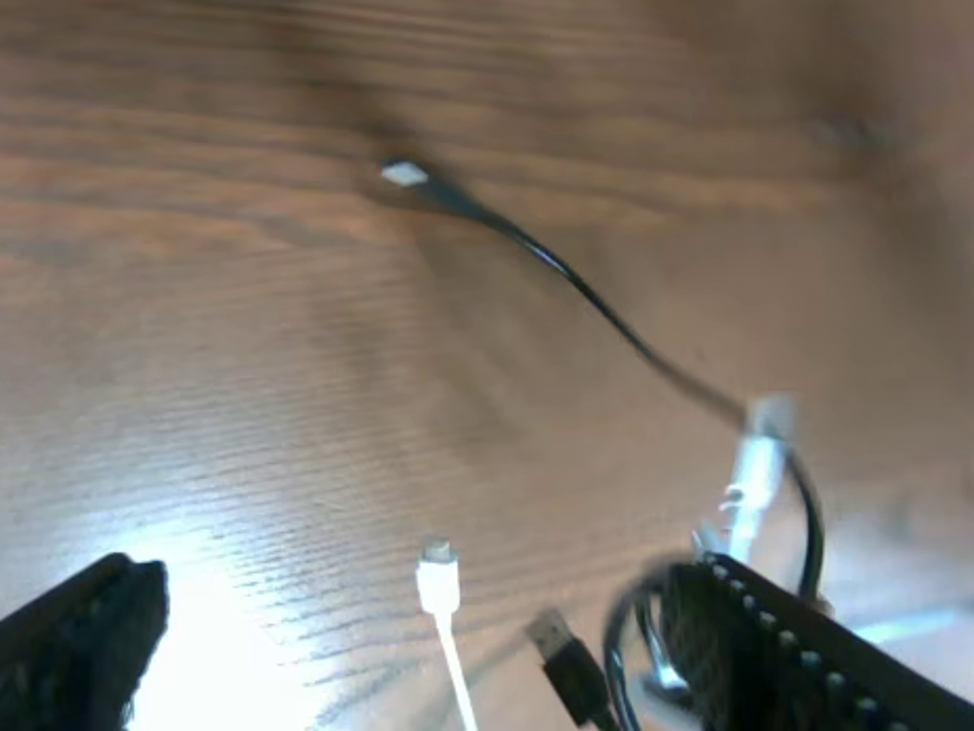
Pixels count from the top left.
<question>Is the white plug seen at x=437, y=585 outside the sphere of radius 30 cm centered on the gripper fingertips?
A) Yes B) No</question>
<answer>B</answer>
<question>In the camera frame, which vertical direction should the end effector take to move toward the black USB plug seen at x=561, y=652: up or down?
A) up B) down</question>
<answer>B</answer>
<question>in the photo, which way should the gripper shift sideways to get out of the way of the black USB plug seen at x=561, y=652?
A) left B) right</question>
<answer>A</answer>
